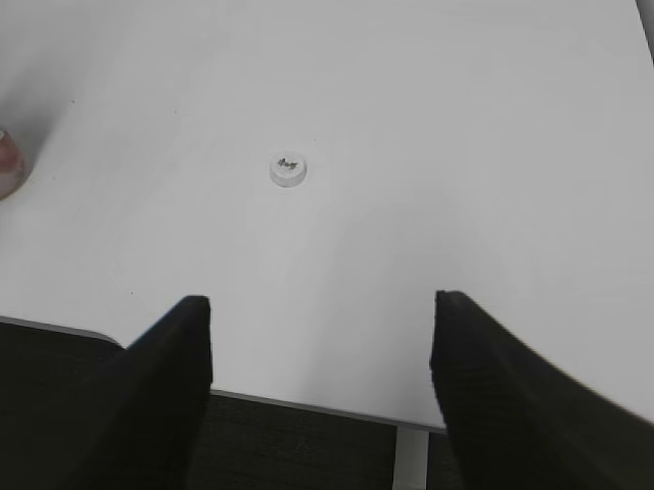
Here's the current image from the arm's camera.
### point (219,206) vs point (507,415), which is further away
1: point (507,415) 2: point (219,206)
2

### How far from the camera would you say point (510,433) is?
1: 38 mm 2: 78 mm
2

### depth of the cap at (288,168)
1: 1179 mm 2: 711 mm 3: 259 mm 4: 429 mm
4

